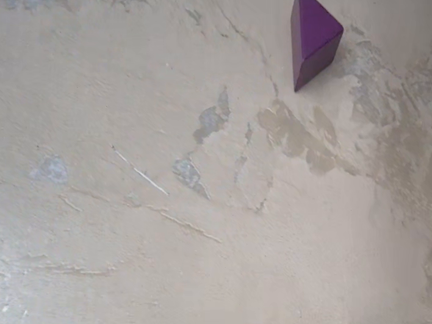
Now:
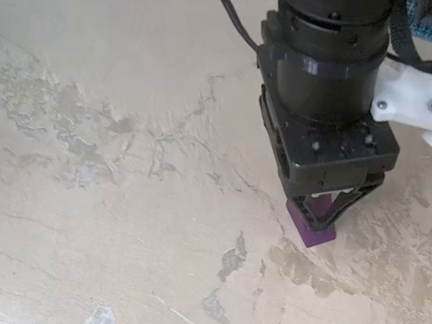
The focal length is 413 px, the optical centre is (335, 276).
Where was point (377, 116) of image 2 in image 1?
moved
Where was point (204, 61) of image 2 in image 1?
out of view
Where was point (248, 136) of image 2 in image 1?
out of view
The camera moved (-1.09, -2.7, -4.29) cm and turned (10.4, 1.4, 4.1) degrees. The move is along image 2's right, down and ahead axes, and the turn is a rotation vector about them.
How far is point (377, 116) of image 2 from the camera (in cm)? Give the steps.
In image 1: it moved, so can't triangulate
Estimated depth ≈ 24.4 cm
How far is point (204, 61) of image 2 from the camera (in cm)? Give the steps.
In image 1: out of view, so can't triangulate
Estimated depth ≈ 38.9 cm
